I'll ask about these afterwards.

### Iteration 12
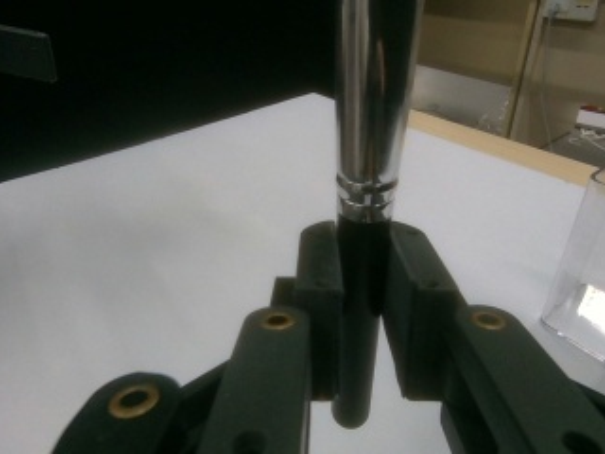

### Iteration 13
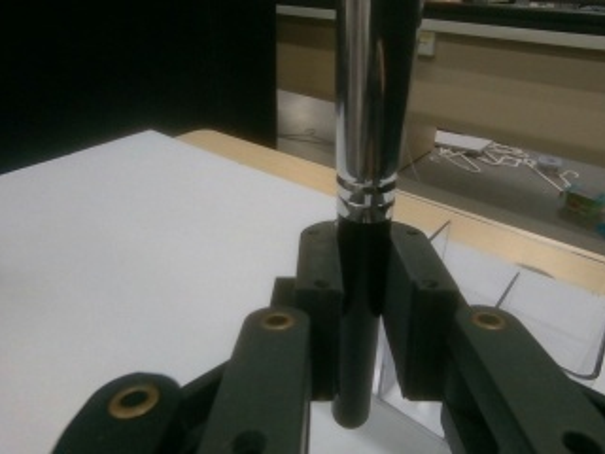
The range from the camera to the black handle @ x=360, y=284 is 3.4 inches.
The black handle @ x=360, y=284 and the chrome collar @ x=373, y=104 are 1.6 inches apart.
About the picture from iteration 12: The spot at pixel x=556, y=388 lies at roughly 2.0 inches from the camera.
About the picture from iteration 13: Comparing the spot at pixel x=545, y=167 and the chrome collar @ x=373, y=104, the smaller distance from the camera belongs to the chrome collar @ x=373, y=104.
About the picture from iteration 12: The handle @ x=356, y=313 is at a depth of 3.5 inches.
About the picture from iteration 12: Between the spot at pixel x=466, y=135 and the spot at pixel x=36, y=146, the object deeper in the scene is the spot at pixel x=36, y=146.
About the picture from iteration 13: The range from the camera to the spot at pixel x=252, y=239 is 14.9 inches.
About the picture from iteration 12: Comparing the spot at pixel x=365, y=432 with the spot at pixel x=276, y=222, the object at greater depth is the spot at pixel x=276, y=222.
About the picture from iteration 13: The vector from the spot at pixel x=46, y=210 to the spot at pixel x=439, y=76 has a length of 55.8 inches.
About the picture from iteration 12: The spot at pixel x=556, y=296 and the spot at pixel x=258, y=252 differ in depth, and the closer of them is the spot at pixel x=556, y=296.
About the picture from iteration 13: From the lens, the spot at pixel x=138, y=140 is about 23.0 inches away.
